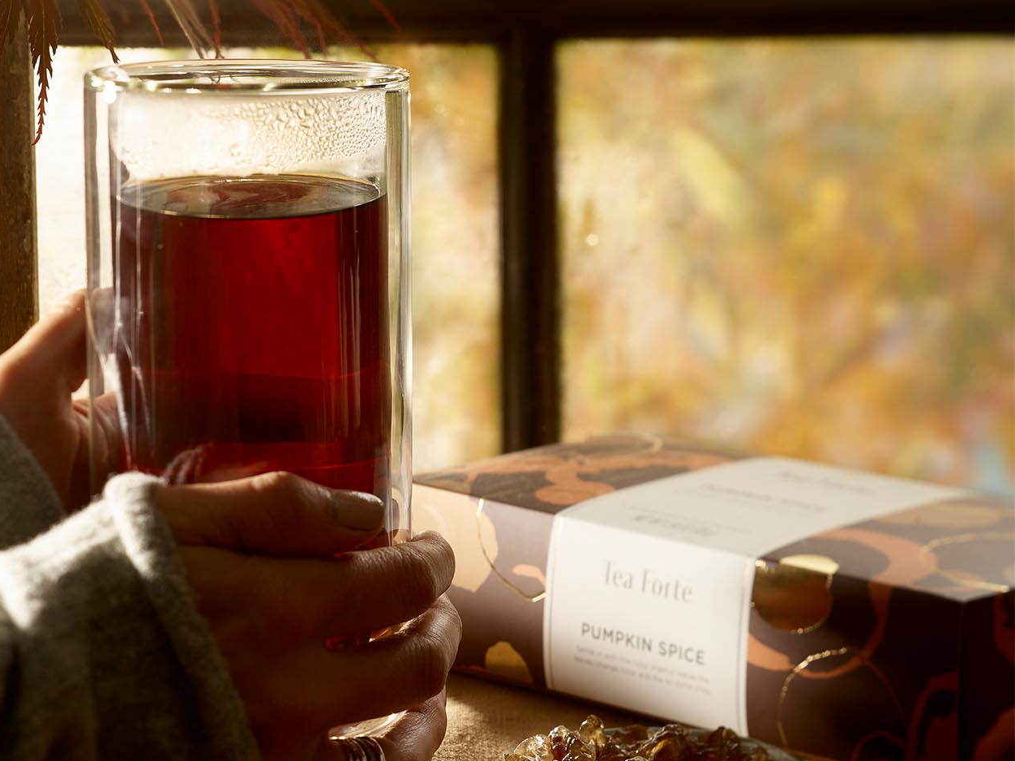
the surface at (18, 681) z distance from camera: 16 in
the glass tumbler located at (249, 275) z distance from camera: 18 in
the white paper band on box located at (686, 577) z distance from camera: 23 in
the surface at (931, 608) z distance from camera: 21 in
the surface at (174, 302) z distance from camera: 18 in
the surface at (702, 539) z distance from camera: 23 in
